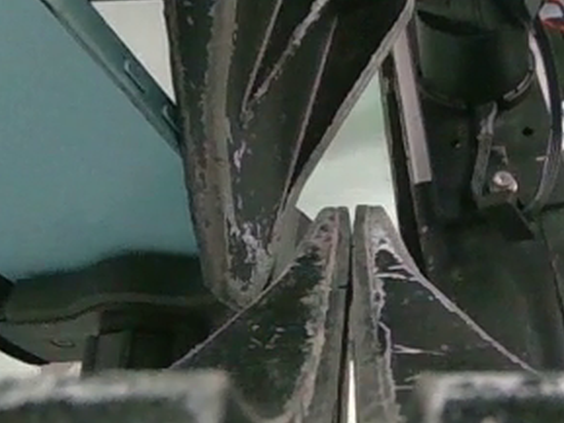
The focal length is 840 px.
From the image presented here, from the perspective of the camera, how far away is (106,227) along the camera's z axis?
177mm

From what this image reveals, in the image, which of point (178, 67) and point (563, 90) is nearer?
point (178, 67)

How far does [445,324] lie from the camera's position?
0.298ft

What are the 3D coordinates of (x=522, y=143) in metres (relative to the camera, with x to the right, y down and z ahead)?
(0.130, -0.037, 0.442)

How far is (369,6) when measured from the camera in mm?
177

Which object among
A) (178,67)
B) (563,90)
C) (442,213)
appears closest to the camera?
(178,67)

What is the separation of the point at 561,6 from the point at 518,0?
0.461 ft

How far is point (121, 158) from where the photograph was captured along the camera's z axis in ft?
0.516

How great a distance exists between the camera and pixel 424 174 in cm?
45.7

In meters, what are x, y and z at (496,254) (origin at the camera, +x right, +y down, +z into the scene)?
(0.108, 0.021, 0.415)

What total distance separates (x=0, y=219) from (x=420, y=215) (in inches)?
11.46

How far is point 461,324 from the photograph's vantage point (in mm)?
90

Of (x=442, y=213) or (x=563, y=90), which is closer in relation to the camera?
(x=442, y=213)

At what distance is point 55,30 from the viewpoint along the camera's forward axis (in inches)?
5.20

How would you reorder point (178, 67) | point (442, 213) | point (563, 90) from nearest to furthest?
point (178, 67) → point (442, 213) → point (563, 90)

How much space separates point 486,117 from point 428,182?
4.8cm

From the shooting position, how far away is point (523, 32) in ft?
1.406

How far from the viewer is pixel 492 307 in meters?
0.094

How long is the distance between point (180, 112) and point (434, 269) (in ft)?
0.200

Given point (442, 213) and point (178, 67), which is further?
point (442, 213)

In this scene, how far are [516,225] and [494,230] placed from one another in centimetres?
1.2

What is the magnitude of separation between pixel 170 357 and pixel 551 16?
0.473 metres

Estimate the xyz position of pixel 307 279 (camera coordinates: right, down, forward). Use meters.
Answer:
(0.004, 0.009, 0.113)
